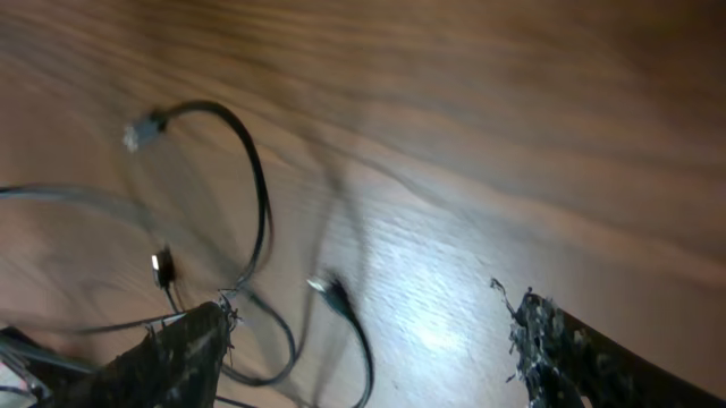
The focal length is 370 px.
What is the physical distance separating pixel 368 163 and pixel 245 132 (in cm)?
8.9

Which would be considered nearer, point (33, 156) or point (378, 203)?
point (378, 203)

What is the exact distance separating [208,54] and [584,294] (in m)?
0.256

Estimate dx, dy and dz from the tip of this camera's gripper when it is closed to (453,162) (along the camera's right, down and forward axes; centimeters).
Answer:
(4.7, -5.5, 9.1)

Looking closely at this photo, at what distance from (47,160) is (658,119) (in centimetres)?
48.7

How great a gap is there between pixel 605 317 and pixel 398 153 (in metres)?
0.128

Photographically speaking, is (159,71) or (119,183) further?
(119,183)

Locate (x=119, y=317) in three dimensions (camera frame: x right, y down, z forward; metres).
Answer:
(-0.259, 0.125, 0.394)

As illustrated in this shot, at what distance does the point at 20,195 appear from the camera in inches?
16.37

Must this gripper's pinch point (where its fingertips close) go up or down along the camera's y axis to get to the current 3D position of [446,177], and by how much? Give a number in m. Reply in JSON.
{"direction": "up", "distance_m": 0.048}

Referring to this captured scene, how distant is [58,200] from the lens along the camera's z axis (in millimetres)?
380

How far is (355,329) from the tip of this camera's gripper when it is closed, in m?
0.160

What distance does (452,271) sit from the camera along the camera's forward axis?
0.665 ft

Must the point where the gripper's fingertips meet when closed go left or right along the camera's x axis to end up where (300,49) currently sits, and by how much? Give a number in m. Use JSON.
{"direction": "left", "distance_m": 0.033}

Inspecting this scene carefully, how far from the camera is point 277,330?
282 millimetres

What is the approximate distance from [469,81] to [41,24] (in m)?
0.358

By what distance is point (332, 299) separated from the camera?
24.8 cm

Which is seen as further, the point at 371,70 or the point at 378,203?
the point at 378,203

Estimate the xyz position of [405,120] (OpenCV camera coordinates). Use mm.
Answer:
(24, -42, 191)

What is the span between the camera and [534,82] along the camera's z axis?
6.29 inches

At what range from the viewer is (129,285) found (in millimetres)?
364

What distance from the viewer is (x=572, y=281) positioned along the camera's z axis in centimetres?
17.6

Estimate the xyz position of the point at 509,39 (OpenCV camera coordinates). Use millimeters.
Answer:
(65, -71, 159)

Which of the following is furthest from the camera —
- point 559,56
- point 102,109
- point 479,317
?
point 102,109

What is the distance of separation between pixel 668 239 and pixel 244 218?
240mm

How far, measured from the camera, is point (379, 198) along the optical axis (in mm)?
210

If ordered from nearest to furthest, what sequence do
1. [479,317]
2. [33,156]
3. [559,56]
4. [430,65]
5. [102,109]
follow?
1. [559,56]
2. [430,65]
3. [479,317]
4. [102,109]
5. [33,156]
